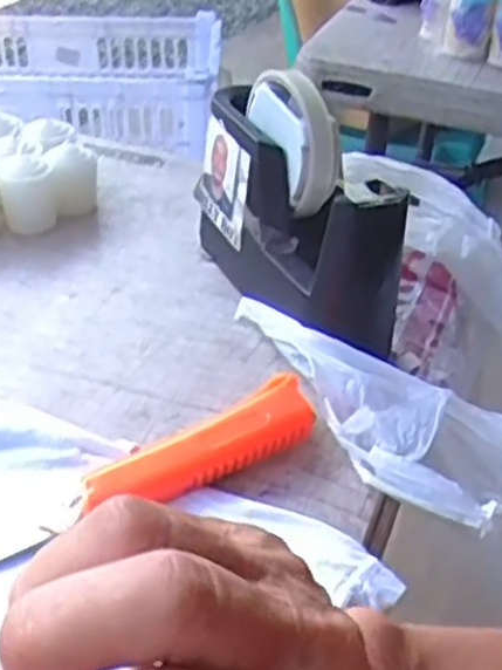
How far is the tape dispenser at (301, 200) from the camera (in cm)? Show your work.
Edges: (301, 74), (302, 324)
Physical span ≈ 15.0 cm
Span in the image = √((302 - 301)² + (324 - 74)²) = 250 px
Focal length ≈ 880 px
Distance = focal length × physical span / span in the image = 880 × 15.0 / 250 = 52.8 cm
